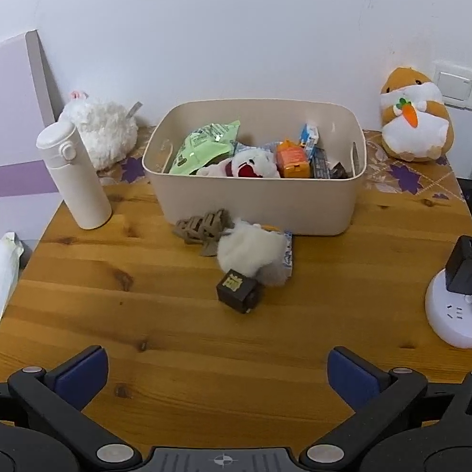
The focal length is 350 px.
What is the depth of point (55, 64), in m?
0.60
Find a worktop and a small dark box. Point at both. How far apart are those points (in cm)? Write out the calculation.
Worktop: at (177, 362), depth: about 40.5 cm
Small dark box: at (238, 291), depth: about 41.2 cm
Offset in the image plane: about 11.0 cm
Depth offset = 41.2 - 40.5 = 0.7 cm
Distance = sqrt(offset in the image plane^2 + depth offset^2) = sqrt(11.0^2 + 0.7^2) = 11.0 cm
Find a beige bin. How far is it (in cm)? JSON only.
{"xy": [254, 204], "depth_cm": 43.3}
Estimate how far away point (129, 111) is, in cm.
61.1
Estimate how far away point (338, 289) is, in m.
0.44
